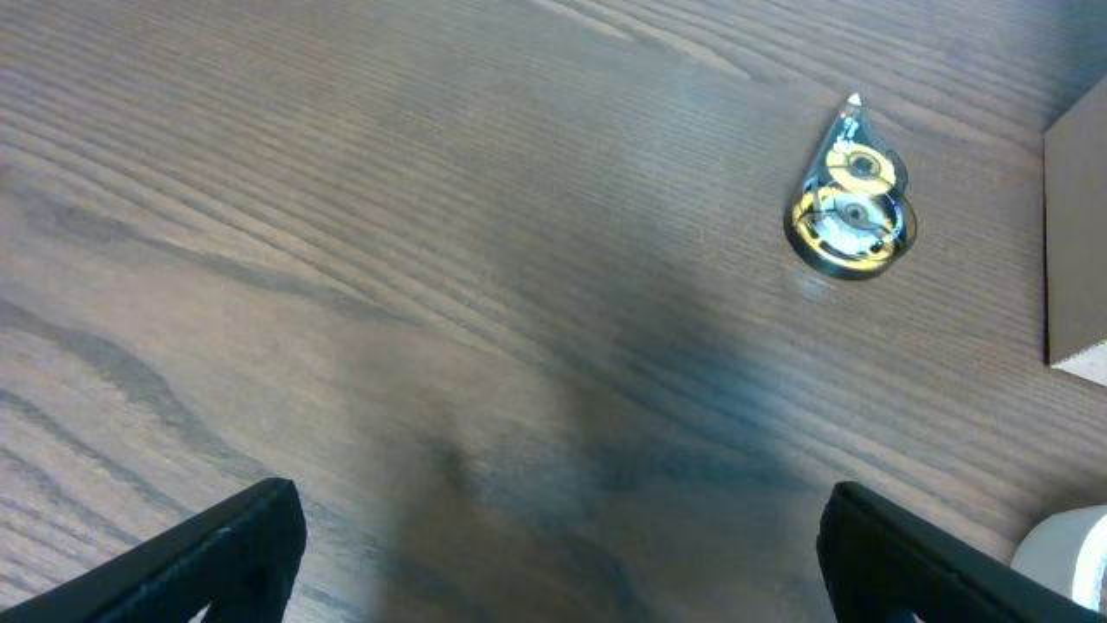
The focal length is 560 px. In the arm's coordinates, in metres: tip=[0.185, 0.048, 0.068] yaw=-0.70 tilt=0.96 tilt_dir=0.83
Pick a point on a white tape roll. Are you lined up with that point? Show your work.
White tape roll: pixel (1062, 551)
Going straight down, the gripper lands at: (534, 558)
Error right in the picture ~ 0.146 m
Error up in the picture ~ 0.002 m
Picture right, in the arm's axes = (cos(yaw), sin(yaw)) = (cos(-0.70), sin(-0.70)) = (0.765, -0.644)
Picture up, in the arm's axes = (-sin(yaw), cos(yaw)) = (0.644, 0.765)
Move = error right * picture right + error up * picture up = 0.146 * (0.765, -0.644) + 0.002 * (0.644, 0.765) = (0.113, -0.092) m
Target = tip + move = (0.185, 0.048) + (0.113, -0.092) = (0.298, -0.044) m
Distance to move = sqrt(0.113**2 + (-0.092)**2) = 0.146 m
Lined up (within 0.02 m)? 0.146 >= 0.02, so no
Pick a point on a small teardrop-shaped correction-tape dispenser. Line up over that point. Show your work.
Small teardrop-shaped correction-tape dispenser: pixel (848, 215)
Going straight down, the gripper lands at: (534, 558)
Error right in the picture ~ 0.118 m
Error up in the picture ~ 0.124 m
Picture right, in the arm's axes = (cos(yaw), sin(yaw)) = (cos(-0.70), sin(-0.70)) = (0.765, -0.644)
Picture up, in the arm's axes = (-sin(yaw), cos(yaw)) = (0.644, 0.765)
Move = error right * picture right + error up * picture up = 0.118 * (0.765, -0.644) + 0.124 * (0.644, 0.765) = (0.170, 0.019) m
Target = tip + move = (0.185, 0.048) + (0.170, 0.019) = (0.355, 0.067) m
Distance to move = sqrt(0.170**2 + 0.019**2) = 0.171 m
Lined up before moving (within 0.02 m)? 0.171 >= 0.02, so no
